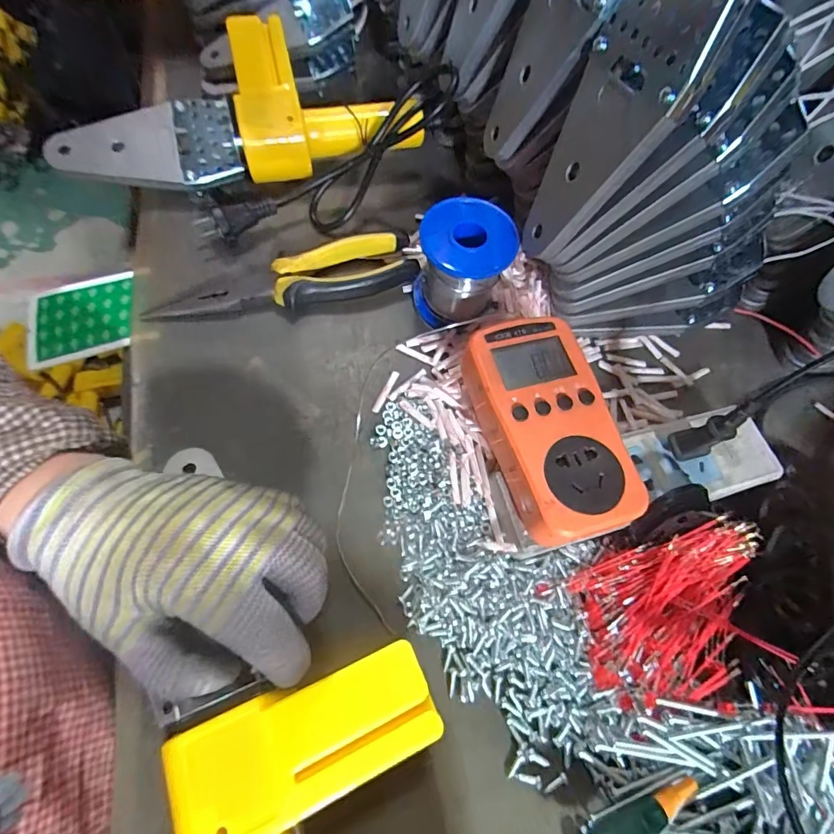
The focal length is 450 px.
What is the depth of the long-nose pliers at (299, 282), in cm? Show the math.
Opposite edges: (144, 320), (419, 250)
Real size across the line of sight ≈ 20.1 cm
Apparent size = √((419 − 144)² + (320 − 250)²) = 284 px
Distance = focal length × real size / apparent size = 450 × 20.1 / 284 = 31.8 cm
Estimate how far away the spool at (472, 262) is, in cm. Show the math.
Opposite edges: (461, 196), (461, 322)
Real size across the line of sight ≈ 8.8 cm
Apparent size = 322 − 196 = 126 px
Distance = focal length × real size / apparent size = 450 × 8.8 / 126 = 31.4 cm
